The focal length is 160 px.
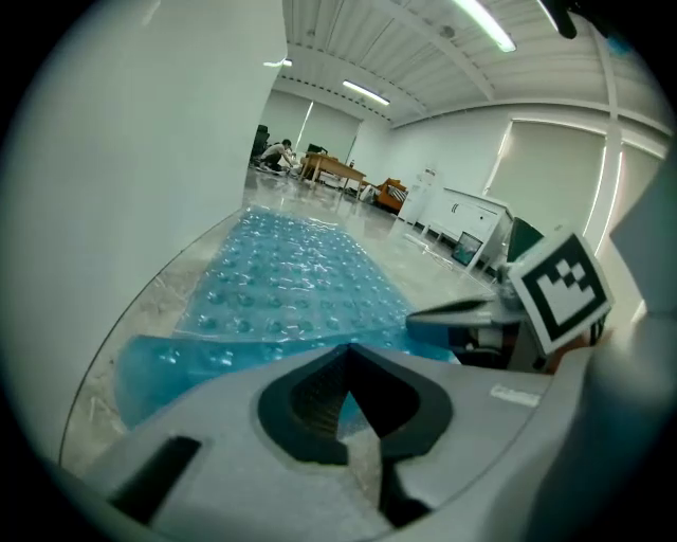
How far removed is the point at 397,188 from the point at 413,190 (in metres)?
0.390

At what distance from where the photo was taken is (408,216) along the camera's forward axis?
295.5cm

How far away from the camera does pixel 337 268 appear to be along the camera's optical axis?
38.4 cm

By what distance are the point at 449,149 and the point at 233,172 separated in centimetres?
381.2

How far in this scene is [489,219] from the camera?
4.612ft

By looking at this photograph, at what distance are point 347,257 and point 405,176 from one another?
4.107 m

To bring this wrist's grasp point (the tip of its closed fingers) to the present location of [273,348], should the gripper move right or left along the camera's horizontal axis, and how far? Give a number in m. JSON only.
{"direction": "left", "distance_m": 0.090}

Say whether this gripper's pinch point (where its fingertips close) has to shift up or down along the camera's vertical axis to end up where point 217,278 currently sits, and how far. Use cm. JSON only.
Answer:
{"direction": "up", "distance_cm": 4.2}

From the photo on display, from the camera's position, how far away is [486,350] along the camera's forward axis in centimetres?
10.8

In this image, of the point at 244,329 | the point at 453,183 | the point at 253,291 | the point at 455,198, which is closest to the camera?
the point at 244,329

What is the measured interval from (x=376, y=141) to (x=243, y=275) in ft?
19.065

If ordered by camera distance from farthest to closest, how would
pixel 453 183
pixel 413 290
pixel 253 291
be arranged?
1. pixel 453 183
2. pixel 413 290
3. pixel 253 291

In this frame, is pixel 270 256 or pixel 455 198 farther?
pixel 455 198

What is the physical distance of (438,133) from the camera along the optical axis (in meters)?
2.599

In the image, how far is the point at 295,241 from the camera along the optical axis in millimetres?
423

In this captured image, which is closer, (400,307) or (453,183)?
(400,307)

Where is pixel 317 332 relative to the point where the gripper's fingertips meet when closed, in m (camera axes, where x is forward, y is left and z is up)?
(0.102, 0.044, -0.031)

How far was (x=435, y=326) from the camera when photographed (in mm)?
148

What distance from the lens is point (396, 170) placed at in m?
3.804

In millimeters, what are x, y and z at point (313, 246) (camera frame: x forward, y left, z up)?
(443, 85, 72)

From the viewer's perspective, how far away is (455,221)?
5.984ft

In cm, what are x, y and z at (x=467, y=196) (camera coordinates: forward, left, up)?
(167.1, -158.3, 97.3)

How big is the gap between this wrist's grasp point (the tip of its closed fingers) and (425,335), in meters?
0.101

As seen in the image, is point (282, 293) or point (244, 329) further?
point (282, 293)

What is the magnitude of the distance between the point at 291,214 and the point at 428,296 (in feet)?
1.964

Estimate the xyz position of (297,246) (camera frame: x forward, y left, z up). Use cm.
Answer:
(40.8, 12.1, 6.7)

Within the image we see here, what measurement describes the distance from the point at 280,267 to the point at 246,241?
12.1cm
